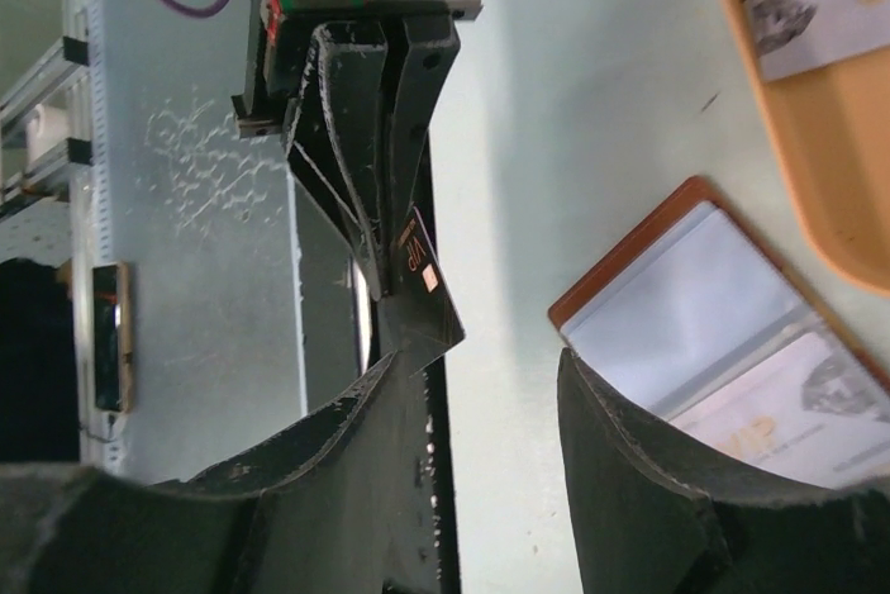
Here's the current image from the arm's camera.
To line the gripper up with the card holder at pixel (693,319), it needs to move 0.09 m right.
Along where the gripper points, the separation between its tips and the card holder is 0.07 m.
